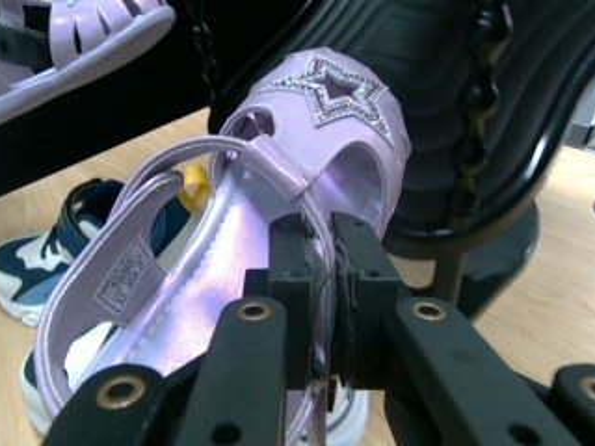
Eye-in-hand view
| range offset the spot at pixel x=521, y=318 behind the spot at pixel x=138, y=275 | 0.171 m |
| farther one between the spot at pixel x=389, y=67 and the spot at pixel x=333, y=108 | The spot at pixel x=389, y=67 |
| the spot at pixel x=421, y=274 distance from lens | 0.334 m |
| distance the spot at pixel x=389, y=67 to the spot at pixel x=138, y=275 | 0.257 m |
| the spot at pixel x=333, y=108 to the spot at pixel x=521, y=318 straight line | 0.243 m |
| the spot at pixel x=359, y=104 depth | 0.139 m |
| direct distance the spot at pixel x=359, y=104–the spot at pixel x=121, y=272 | 0.095 m |
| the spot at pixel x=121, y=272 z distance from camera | 0.120 m |
